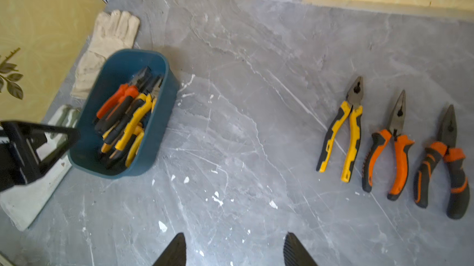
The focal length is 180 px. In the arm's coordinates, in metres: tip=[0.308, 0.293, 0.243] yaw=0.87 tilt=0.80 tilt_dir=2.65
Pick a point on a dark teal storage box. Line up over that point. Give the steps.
Dark teal storage box: at (122, 66)
Going straight down, the gripper lands at: (260, 215)
Offset right in the picture ≈ -0.279 m
Offset up in the picture ≈ 0.278 m
Picture right, in the arm's axes = (cos(yaw), sin(yaw)) = (cos(0.87), sin(0.87)) = (0.645, 0.764)
Picture up, in the arm's axes = (-sin(yaw), cos(yaw)) = (-0.764, 0.645)
Move = offset right · picture right + offset up · picture up = -0.279 · (0.645, 0.764) + 0.278 · (-0.764, 0.645) = (-0.392, -0.034) m
Goal = tip + move = (0.308, 0.293) + (-0.392, -0.034) = (-0.084, 0.259) m
Distance to move = √((-0.392)² + (-0.034)²) = 0.393 m
Lined up before the move (within 0.02 m)? 0.393 ≥ 0.02, so no
